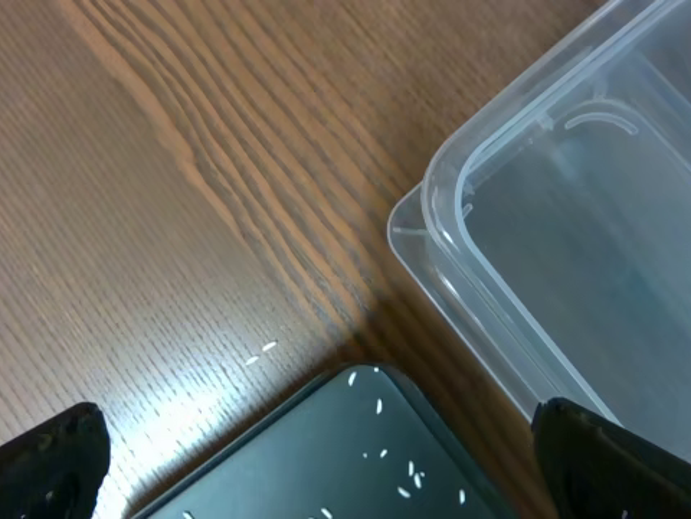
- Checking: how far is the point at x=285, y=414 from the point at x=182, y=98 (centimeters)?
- roughly 16.2 centimetres
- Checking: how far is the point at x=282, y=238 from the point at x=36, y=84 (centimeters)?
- roughly 15.2 centimetres
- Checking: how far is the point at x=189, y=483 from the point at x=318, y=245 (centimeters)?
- roughly 12.8 centimetres
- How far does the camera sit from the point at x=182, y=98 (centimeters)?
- roughly 22.8 centimetres
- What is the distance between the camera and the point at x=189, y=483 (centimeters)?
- roughly 21.6 centimetres
